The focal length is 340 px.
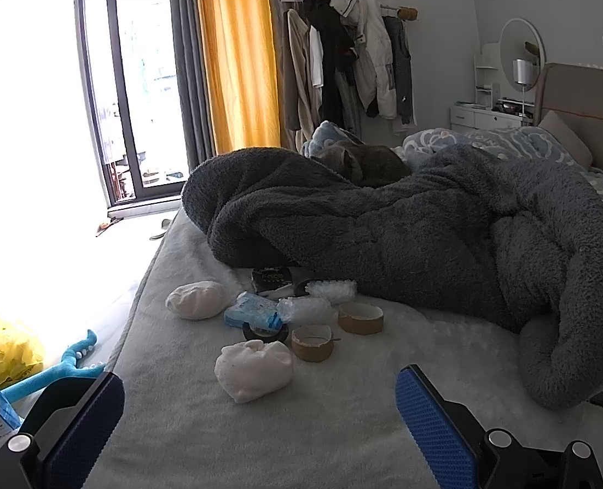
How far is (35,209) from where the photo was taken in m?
1.31

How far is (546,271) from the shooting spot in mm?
288

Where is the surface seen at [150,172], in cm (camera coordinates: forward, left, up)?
(241.3, 116.3, 58.8)

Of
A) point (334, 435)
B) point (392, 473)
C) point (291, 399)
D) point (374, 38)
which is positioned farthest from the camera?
point (374, 38)

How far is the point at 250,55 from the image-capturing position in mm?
1868

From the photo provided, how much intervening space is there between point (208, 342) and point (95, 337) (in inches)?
35.41

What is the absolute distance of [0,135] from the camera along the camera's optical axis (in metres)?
0.99

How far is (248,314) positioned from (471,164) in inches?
17.39

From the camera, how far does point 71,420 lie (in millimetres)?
64

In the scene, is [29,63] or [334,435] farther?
[29,63]

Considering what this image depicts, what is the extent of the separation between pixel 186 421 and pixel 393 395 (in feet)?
0.63

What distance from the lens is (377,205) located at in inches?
20.65

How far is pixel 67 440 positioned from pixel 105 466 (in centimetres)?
22.4

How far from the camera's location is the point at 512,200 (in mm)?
409

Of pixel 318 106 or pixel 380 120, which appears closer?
pixel 318 106

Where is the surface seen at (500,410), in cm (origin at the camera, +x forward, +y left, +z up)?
(25.1, -19.7, -15.0)

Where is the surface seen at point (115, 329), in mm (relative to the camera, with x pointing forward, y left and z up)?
(1073, 679, -305)

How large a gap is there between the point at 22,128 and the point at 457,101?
2874mm

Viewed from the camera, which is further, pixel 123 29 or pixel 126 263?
pixel 123 29

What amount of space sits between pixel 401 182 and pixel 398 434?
43.0cm

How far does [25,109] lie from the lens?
119.3 cm

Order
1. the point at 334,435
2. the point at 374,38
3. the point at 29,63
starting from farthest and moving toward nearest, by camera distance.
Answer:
the point at 374,38
the point at 29,63
the point at 334,435

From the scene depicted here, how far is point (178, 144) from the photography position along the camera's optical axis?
236.4 cm
